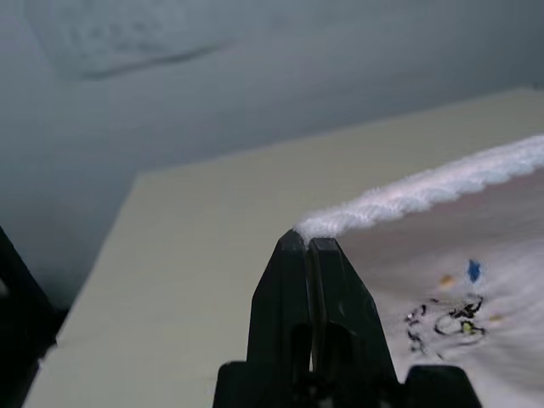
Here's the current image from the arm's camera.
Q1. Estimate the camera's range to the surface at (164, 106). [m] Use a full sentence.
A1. Seen from the camera, the surface at (164, 106) lies at a depth of 1.071 metres.

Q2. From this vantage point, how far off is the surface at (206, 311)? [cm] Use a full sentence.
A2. In camera coordinates, the surface at (206, 311) has a depth of 39.4 centimetres.

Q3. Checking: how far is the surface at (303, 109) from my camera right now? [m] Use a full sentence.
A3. Looking through the camera, the surface at (303, 109) is about 1.180 metres away.

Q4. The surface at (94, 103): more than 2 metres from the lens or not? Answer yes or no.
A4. no

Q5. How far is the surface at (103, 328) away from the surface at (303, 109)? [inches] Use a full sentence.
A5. The surface at (303, 109) lies at a distance from the surface at (103, 328) of about 38.4 inches.

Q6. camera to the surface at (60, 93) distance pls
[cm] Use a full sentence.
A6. Seen from the camera, the surface at (60, 93) lies at a depth of 98.7 centimetres.

